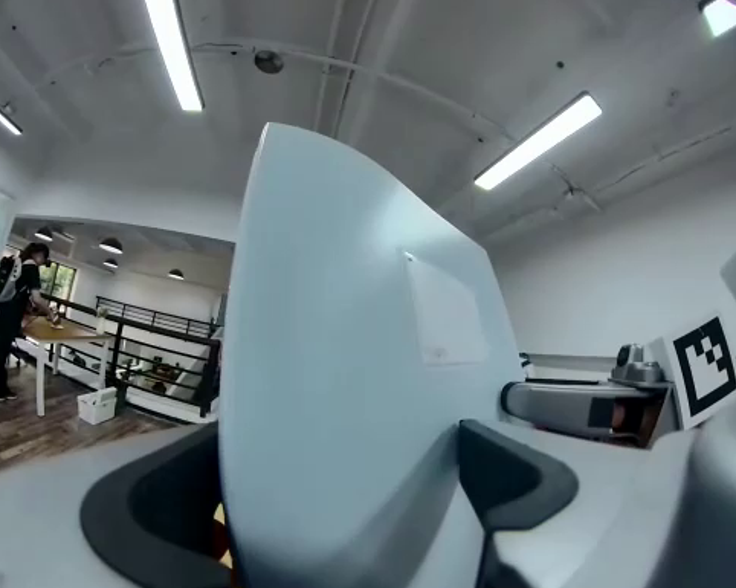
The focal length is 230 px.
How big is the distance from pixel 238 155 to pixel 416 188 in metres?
2.53

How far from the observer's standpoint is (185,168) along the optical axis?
94.79 inches

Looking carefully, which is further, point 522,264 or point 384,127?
point 522,264

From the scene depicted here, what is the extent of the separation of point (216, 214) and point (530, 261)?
446.5 centimetres

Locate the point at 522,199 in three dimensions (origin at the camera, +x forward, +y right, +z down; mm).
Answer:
(2821, 2147, -1333)

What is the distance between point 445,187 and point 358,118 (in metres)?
1.49

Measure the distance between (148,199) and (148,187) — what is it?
0.20 meters

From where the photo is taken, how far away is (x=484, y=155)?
236.7 cm

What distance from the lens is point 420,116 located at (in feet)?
6.97

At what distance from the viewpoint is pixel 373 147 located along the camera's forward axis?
2.64m

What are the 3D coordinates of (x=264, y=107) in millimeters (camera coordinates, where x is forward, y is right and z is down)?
(2193, -1162, -2246)

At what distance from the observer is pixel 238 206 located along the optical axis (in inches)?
101.89

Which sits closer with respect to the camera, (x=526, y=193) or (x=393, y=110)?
(x=393, y=110)

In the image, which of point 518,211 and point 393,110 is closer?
point 393,110

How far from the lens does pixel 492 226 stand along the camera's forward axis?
3634 millimetres

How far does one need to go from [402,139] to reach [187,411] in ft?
13.39

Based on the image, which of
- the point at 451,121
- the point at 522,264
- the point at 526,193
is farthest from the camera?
the point at 522,264

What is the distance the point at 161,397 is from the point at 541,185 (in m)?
5.46

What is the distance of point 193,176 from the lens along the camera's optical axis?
2436 millimetres

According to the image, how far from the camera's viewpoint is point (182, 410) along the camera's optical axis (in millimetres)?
2009

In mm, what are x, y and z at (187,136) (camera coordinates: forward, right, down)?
(2419, -2523, -2346)

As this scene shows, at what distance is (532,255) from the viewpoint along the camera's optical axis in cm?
318.9

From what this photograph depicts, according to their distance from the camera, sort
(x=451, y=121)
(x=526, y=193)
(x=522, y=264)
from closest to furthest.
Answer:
(x=451, y=121)
(x=526, y=193)
(x=522, y=264)
